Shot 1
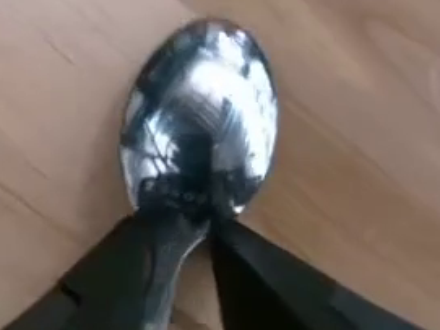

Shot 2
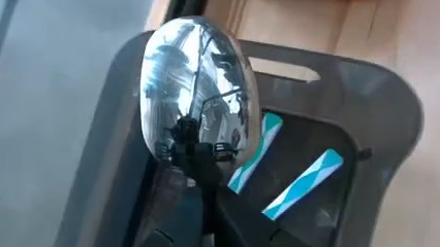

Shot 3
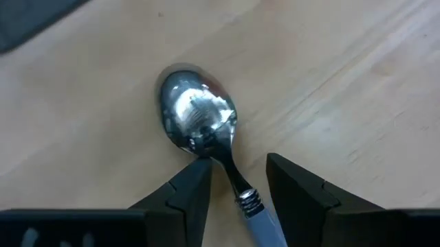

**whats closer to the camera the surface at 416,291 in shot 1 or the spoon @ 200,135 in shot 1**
spoon @ 200,135 in shot 1

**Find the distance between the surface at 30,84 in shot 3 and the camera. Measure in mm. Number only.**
110

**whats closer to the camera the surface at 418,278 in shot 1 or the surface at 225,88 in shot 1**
surface at 225,88 in shot 1

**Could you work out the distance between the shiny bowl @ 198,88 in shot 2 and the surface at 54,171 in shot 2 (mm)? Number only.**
1303

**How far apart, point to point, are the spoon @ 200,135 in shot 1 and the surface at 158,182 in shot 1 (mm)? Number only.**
12

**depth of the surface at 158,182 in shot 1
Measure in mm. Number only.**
97

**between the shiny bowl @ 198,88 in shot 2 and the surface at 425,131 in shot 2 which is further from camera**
surface at 425,131 in shot 2

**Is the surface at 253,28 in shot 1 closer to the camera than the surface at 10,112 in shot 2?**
Yes

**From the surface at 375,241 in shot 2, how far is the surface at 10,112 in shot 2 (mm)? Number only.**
1495

